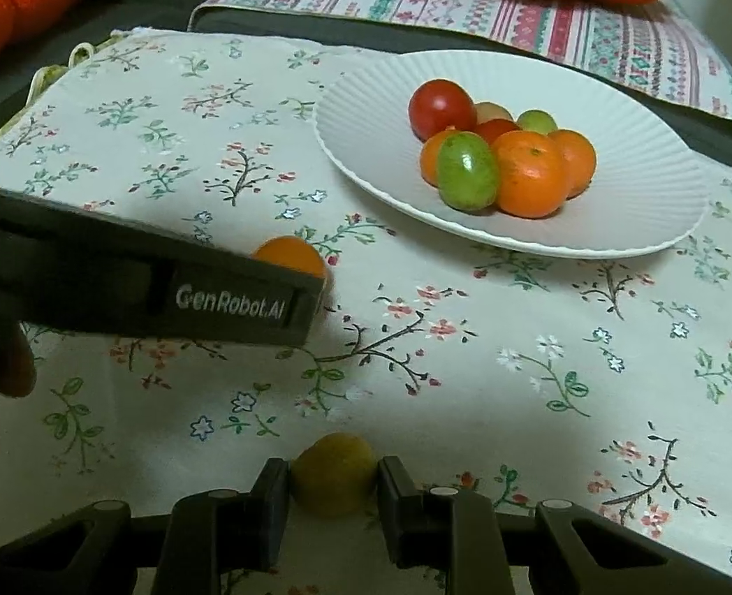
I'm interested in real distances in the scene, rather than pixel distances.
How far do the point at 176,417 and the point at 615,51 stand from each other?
401 millimetres

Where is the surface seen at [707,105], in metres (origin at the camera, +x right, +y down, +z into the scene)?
(0.269, -0.158, 0.325)

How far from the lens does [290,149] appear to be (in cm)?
30.4

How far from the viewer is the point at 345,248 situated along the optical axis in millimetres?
239

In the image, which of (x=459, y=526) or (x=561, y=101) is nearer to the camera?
(x=459, y=526)

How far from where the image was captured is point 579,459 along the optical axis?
0.169 meters

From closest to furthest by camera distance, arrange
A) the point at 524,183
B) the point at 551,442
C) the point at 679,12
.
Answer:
the point at 551,442, the point at 524,183, the point at 679,12

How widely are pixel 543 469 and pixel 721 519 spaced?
80 millimetres

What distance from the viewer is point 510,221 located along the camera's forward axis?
233 millimetres

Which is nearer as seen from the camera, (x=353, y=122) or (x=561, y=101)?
(x=353, y=122)

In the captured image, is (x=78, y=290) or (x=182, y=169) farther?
(x=182, y=169)

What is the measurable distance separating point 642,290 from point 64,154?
36.5cm

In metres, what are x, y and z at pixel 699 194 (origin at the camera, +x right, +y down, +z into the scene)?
(0.169, -0.056, 0.221)

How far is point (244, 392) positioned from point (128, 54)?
34.9 centimetres

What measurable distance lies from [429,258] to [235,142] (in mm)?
151

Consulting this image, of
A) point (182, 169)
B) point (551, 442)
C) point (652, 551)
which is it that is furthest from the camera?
point (182, 169)

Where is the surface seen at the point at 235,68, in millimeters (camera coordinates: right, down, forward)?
(-100, -184, 377)

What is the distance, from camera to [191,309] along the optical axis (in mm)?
96

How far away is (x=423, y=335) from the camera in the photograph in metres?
0.208

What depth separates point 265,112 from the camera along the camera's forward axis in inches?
13.24

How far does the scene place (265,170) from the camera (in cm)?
28.9

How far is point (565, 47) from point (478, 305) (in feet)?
0.882

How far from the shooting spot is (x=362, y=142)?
0.259 m
